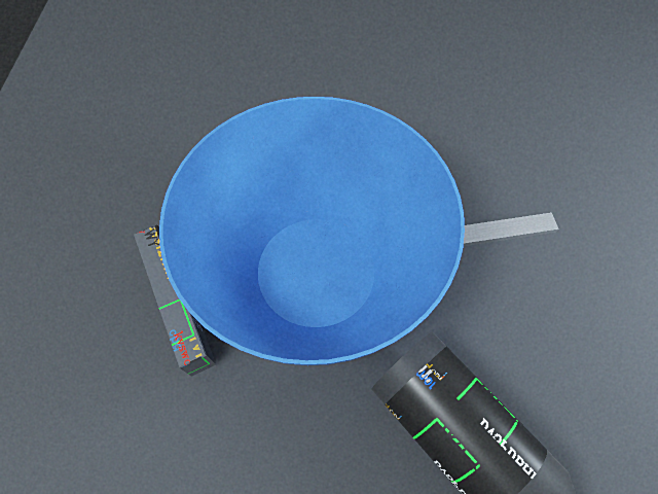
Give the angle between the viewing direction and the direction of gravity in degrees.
26
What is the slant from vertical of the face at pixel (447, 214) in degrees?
15
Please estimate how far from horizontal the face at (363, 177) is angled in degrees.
61
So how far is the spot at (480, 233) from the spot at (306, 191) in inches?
6.7
